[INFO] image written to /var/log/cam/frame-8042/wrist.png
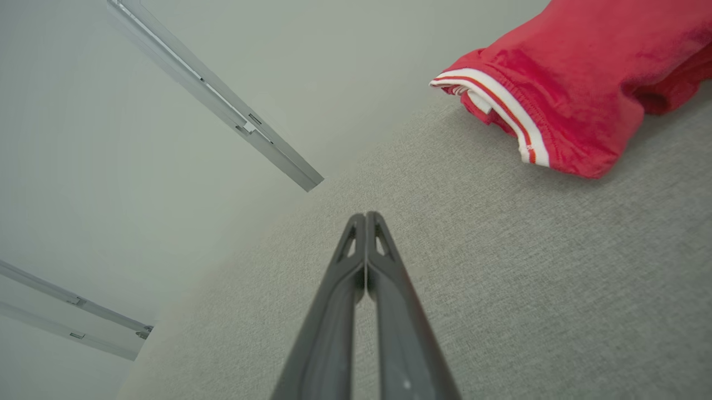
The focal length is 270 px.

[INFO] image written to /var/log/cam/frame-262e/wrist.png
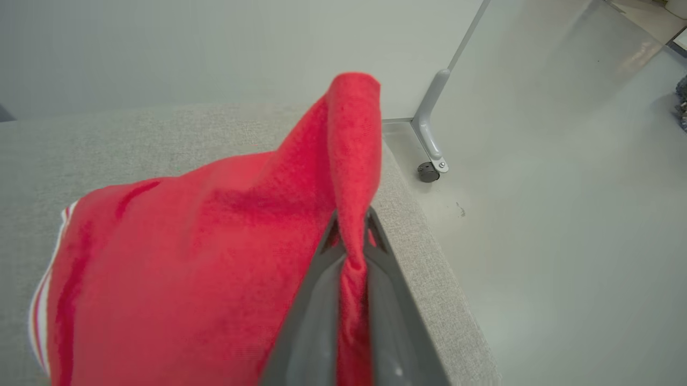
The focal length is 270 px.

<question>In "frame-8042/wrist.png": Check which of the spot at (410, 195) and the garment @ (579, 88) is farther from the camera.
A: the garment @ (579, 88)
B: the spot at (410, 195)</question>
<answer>B: the spot at (410, 195)</answer>
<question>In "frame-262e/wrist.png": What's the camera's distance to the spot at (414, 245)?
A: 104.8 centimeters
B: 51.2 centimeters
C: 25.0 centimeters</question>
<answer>C: 25.0 centimeters</answer>
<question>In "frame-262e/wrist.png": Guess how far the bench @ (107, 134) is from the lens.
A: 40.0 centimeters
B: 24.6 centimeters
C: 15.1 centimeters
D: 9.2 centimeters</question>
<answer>B: 24.6 centimeters</answer>
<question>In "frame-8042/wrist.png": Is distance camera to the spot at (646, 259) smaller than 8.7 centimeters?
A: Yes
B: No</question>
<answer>B: No</answer>
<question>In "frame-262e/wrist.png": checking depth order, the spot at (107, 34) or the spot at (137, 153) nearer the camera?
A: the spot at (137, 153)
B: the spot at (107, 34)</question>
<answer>A: the spot at (137, 153)</answer>
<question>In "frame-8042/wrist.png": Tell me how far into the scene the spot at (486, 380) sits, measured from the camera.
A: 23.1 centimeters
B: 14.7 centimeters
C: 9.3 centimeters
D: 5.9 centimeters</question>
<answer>B: 14.7 centimeters</answer>
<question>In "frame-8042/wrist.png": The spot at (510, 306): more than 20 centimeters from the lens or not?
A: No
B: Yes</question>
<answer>A: No</answer>
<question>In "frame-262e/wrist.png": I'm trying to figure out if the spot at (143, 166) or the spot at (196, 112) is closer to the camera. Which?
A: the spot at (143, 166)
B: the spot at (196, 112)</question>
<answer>A: the spot at (143, 166)</answer>
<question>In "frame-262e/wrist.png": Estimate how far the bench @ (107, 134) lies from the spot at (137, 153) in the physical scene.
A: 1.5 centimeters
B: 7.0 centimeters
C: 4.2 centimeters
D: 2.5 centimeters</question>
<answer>C: 4.2 centimeters</answer>
